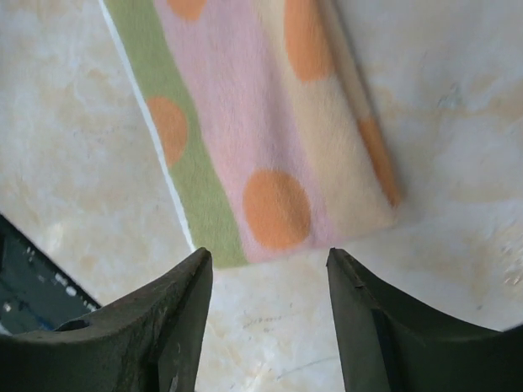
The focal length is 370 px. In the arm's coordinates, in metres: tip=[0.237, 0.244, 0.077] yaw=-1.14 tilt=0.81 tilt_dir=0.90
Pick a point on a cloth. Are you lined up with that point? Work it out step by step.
Cloth: at (262, 122)
Spot straight below the gripper: (322, 224)
Offset right in the image ≈ -0.037 m
Offset up in the image ≈ 0.057 m
Image right, in the arm's axes = (cos(yaw), sin(yaw)) = (cos(-1.14), sin(-1.14)) = (0.418, -0.909)
Image up, in the arm's axes = (-sin(yaw), cos(yaw)) = (0.909, 0.418)
Move = offset right × image right + offset up × image up = -0.037 × (0.418, -0.909) + 0.057 × (0.909, 0.418) = (0.036, 0.057) m
Goal = tip + move = (0.237, 0.244) + (0.036, 0.057) = (0.273, 0.301) m
Distance to move = √(0.036² + 0.057²) = 0.067 m
Lined up (within 0.02 m)? 0.067 ≥ 0.02, so no
